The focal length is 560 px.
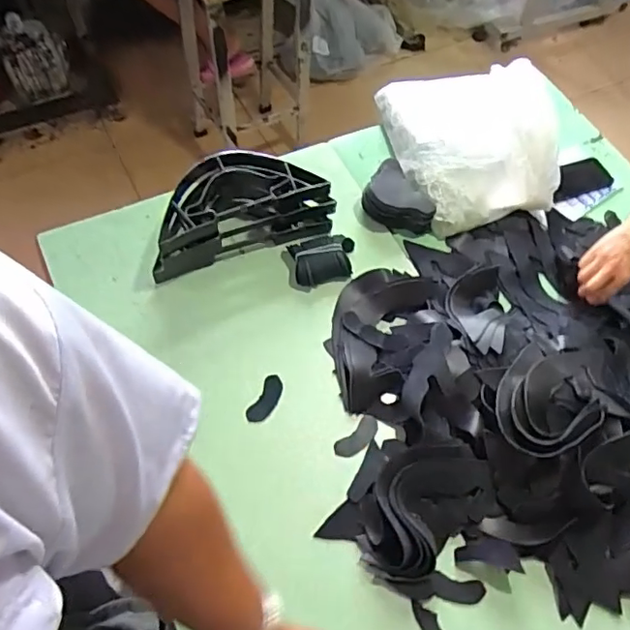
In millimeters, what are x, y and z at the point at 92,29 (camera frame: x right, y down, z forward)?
(-663, -851, 1694)

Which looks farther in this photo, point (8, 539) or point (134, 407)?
point (134, 407)

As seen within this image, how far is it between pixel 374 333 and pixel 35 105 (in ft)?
4.83

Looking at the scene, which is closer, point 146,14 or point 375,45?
point 146,14

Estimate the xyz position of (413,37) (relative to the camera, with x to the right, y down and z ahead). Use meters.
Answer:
(0.398, -1.116, 2.234)

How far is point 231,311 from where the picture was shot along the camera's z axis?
0.84 m

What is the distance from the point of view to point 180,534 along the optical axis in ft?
1.33

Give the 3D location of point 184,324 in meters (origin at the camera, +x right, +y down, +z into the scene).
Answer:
(-0.190, 0.014, 0.820)

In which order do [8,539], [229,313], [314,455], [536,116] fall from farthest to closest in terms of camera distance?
[536,116]
[229,313]
[314,455]
[8,539]

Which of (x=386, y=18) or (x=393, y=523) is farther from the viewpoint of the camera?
(x=386, y=18)

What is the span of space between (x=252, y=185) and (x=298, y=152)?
0.16 metres

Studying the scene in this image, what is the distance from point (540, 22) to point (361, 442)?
224.9 cm

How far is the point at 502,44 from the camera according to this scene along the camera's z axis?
2.32 m

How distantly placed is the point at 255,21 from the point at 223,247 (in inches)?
58.61

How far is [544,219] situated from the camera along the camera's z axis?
0.98 meters

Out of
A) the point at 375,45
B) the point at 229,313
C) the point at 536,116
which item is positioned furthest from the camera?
the point at 375,45

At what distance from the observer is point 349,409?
78.7 cm

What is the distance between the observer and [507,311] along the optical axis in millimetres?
879

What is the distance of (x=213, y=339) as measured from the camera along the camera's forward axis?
0.81 meters

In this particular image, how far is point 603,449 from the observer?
709 millimetres

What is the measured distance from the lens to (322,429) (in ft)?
2.53

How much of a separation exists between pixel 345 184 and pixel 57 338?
0.80m

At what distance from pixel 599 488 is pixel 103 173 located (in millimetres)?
1690
